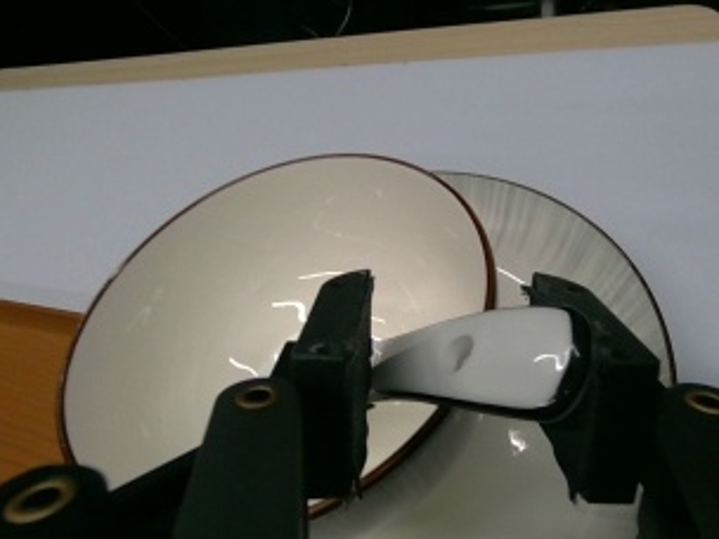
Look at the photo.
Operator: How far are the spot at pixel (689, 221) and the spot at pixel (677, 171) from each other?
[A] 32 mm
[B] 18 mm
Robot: A
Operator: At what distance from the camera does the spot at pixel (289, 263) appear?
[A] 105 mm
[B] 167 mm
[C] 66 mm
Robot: B
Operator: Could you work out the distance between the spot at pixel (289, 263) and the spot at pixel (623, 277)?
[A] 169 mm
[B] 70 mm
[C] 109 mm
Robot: C
